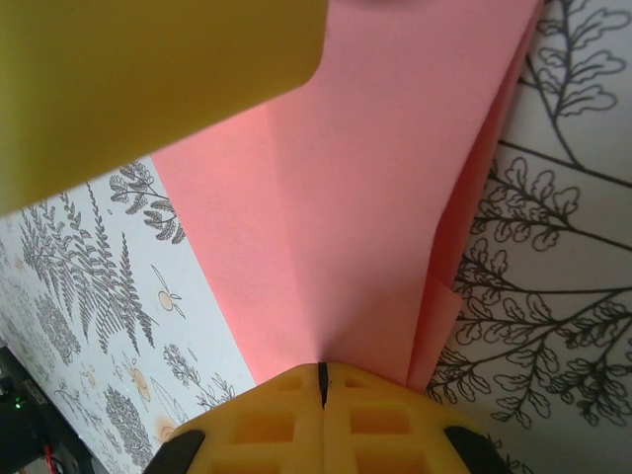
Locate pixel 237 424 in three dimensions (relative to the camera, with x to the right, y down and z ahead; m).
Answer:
(-0.014, 0.033, 0.068)

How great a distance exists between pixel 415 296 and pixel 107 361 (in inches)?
7.70

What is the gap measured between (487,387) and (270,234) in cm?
5.4

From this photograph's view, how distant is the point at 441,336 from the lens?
70mm

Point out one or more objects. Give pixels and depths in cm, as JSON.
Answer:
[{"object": "paper", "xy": [375, 197], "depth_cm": 6.9}]

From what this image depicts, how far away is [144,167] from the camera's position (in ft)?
0.394

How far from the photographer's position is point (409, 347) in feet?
0.245

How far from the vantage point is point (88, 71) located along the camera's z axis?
28 millimetres

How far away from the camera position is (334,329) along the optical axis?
0.280ft

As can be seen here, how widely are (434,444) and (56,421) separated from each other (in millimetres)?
387

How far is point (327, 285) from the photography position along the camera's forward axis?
0.272 ft

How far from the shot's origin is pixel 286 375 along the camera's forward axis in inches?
3.26

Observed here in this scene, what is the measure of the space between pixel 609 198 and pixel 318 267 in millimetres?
52

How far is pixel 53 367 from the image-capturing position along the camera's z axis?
0.963ft

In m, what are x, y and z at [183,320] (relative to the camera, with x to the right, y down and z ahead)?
(-0.048, 0.029, 0.135)

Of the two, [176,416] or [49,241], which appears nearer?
[176,416]

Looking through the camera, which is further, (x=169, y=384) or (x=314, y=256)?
(x=169, y=384)

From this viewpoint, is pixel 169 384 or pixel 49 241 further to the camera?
pixel 49 241
